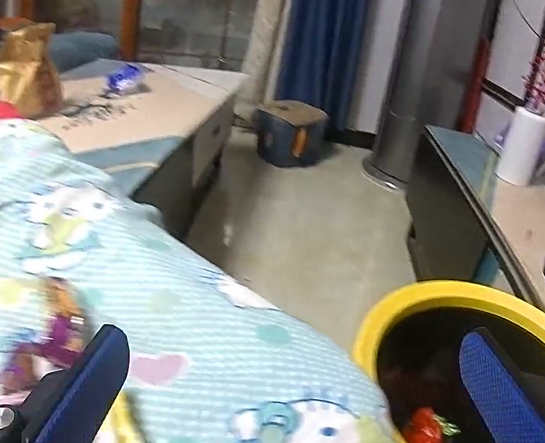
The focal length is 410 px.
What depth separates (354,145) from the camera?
220.7 centimetres

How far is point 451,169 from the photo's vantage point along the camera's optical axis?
100.1 cm

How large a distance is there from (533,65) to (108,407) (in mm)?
1645

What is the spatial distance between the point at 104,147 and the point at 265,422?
0.771 metres

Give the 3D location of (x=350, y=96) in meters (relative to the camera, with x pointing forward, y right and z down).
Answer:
(2.015, 0.397, -0.642)

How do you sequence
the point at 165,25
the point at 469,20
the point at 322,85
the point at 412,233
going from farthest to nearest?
the point at 165,25, the point at 322,85, the point at 469,20, the point at 412,233

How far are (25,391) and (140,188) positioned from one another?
0.598 metres

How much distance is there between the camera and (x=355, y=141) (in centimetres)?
218.9

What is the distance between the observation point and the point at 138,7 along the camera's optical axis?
213.4cm

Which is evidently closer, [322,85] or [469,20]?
[469,20]

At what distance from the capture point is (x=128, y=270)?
0.920 ft

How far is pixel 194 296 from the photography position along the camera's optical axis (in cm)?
27.0

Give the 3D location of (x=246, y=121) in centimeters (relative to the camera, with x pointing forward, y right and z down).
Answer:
(209.9, -13.9, -52.2)

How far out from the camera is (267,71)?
1964 millimetres

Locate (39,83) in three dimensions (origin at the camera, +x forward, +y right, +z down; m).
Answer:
(0.893, -0.603, -0.352)

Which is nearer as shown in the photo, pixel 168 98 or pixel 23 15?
pixel 168 98

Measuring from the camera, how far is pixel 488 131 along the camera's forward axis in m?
1.596

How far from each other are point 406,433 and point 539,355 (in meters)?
0.192

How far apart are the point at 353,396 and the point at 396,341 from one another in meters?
0.179

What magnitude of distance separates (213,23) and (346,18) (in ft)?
2.742

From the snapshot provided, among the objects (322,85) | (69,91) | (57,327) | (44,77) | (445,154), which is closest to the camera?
(57,327)

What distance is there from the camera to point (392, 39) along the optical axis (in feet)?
6.304

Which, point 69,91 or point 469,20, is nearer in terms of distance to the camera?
point 69,91
